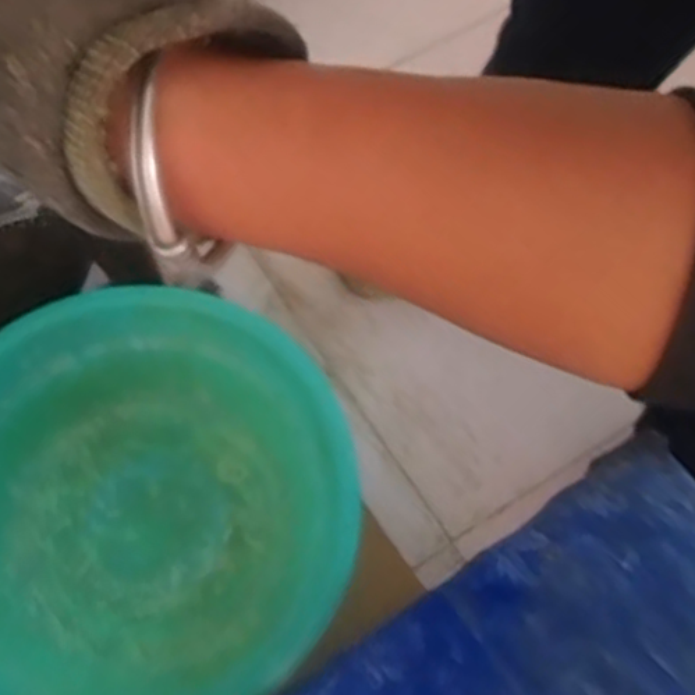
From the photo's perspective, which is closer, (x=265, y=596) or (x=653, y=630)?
(x=653, y=630)

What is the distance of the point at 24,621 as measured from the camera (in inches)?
36.26

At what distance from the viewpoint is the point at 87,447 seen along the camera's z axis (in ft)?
3.293

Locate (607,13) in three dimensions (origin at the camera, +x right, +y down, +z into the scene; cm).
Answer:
(18.8, -24.3, 64.7)

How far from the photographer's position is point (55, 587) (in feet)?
3.115

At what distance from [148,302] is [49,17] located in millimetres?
743

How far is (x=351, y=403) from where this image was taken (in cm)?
107.0

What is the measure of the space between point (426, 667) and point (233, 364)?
17.91 inches

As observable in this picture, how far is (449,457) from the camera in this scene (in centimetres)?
106.2

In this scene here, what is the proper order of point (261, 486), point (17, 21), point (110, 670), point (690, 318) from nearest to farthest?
1. point (17, 21)
2. point (690, 318)
3. point (110, 670)
4. point (261, 486)

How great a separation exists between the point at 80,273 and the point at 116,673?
413 mm

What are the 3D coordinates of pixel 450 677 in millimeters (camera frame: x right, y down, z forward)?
(58, 187, 517)

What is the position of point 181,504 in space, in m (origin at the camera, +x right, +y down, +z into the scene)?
(-0.186, 0.175, 0.989)

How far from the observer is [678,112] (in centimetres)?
22.4

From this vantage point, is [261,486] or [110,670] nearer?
[110,670]

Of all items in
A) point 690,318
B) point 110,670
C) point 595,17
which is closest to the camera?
point 690,318

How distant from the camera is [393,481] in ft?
3.442

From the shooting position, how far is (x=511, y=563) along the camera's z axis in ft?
1.776

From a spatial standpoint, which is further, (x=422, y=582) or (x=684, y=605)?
(x=422, y=582)

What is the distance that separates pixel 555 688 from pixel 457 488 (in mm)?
544

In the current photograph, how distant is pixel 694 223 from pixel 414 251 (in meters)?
0.066

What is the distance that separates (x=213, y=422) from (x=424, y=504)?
26.1 cm

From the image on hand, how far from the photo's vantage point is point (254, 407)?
101.8 cm
